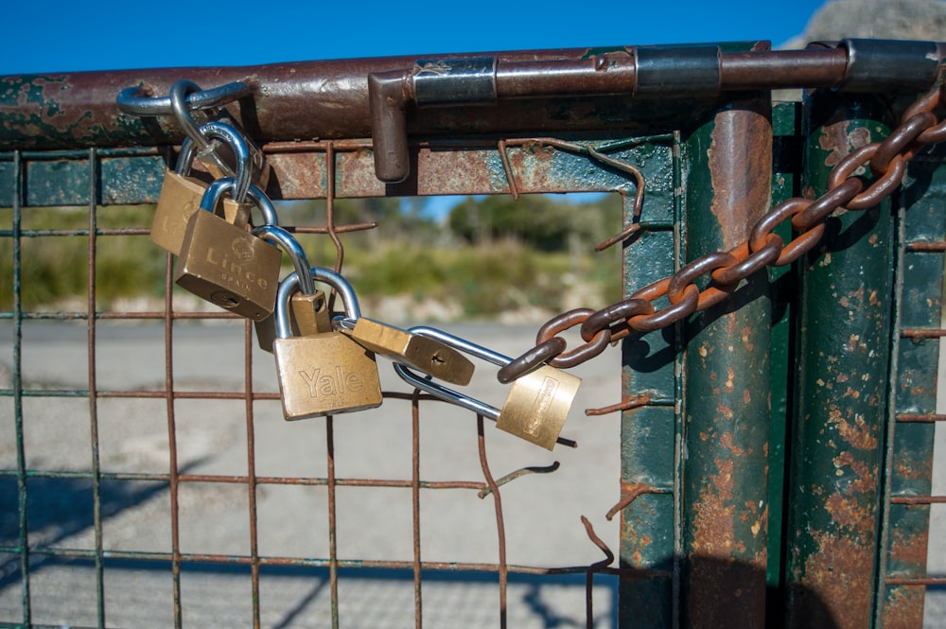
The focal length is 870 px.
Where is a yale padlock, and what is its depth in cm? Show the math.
Pixel: (521, 402)
Edges: (394, 364), (567, 415)
Apparent size = √((567 - 394)² + (415 - 364)²) = 180 px
True size ≈ 7.8 cm
Depth = focal length × true size / apparent size = 870 × 7.8 / 180 = 37.7 cm
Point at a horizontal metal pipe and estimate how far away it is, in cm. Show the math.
Pixel: (782, 69)
Edges: (720, 73), (847, 66)
Apparent size = √((847 - 720)² + (73 - 66)²) = 127 px
True size ≈ 5.2 cm
Depth = focal length × true size / apparent size = 870 × 5.2 / 127 = 35.6 cm
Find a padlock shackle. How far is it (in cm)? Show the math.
Pixel: (446, 390)
Edges: (408, 331), (499, 410)
Apparent size = √((499 - 408)² + (410 - 331)²) = 121 px
True size ≈ 5.4 cm
Depth = focal length × true size / apparent size = 870 × 5.4 / 121 = 38.8 cm
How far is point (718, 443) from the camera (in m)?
0.386
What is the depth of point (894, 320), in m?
0.392
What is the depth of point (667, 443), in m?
0.410
